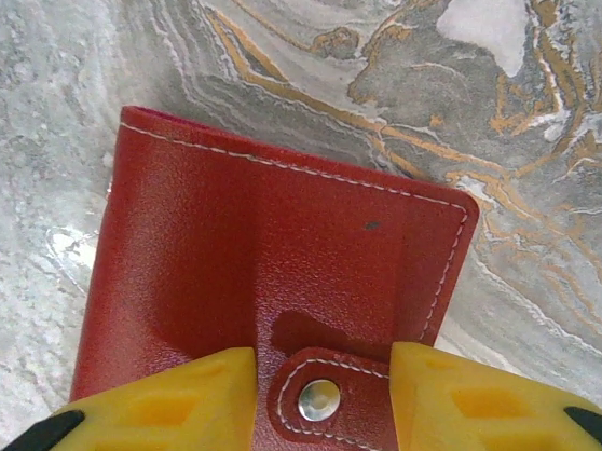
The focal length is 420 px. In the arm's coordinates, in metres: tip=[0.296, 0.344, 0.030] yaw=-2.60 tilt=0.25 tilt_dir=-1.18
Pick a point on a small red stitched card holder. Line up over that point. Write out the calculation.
Small red stitched card holder: pixel (314, 261)
Spot straight below the gripper: (324, 365)
Offset right in the picture ≈ -0.002 m
Offset up in the picture ≈ 0.024 m
Picture right, in the arm's axes = (cos(yaw), sin(yaw)) = (cos(-2.60), sin(-2.60)) = (-0.857, -0.516)
Picture up, in the arm's axes = (-sin(yaw), cos(yaw)) = (0.516, -0.857)
Move = offset right × picture right + offset up × picture up = -0.002 × (-0.857, -0.516) + 0.024 × (0.516, -0.857) = (0.014, -0.020) m
New position = tip + move = (0.296, 0.344) + (0.014, -0.020) = (0.310, 0.324) m
Distance to move = √(0.014² + (-0.020)²) = 0.024 m
Lined up before the move (within 0.02 m)? 0.024 ≥ 0.02, so no
